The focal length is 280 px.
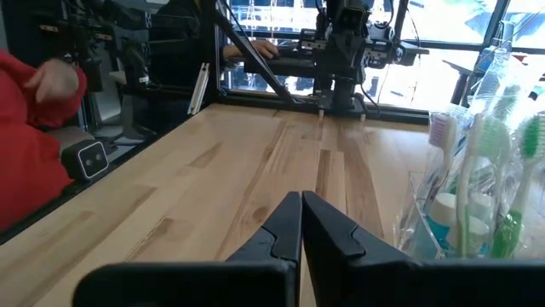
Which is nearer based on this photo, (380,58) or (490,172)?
(490,172)

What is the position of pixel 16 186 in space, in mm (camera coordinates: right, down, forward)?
(-468, 60, 488)

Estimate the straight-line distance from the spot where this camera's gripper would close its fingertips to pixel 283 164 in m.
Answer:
0.347

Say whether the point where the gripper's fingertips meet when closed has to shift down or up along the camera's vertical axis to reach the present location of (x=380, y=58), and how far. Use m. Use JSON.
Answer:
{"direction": "up", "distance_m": 0.212}

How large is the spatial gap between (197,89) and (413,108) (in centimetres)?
55.3

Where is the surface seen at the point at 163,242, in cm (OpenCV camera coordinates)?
(-12.2, 9.5, 29.2)

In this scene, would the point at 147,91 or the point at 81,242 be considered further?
the point at 147,91

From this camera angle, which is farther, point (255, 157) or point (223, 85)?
point (223, 85)

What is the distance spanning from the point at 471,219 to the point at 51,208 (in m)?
0.434

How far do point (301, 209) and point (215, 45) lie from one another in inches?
27.64

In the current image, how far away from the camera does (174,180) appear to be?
1.310 ft

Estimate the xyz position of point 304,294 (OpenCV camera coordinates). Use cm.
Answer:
(2.4, 12.7, 24.6)

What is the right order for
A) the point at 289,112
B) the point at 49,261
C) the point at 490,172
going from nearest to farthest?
the point at 490,172 → the point at 49,261 → the point at 289,112

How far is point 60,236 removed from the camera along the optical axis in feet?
0.957

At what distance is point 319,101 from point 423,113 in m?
0.262

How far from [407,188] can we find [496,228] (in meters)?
0.222

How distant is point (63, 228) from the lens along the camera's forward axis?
303mm

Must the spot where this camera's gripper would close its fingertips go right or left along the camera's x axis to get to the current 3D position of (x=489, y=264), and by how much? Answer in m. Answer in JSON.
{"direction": "right", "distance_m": 0.017}

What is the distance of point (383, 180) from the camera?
1.408 ft

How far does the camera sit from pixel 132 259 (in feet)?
0.887

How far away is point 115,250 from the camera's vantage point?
27.9cm

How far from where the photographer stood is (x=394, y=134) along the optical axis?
595mm

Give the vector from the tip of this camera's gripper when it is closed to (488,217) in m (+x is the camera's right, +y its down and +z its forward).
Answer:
(0.138, 0.027, 0.083)

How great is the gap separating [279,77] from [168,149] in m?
0.373

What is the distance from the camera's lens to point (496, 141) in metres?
0.198

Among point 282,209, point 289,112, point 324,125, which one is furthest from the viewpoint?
point 289,112

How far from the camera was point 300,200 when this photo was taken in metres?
0.094
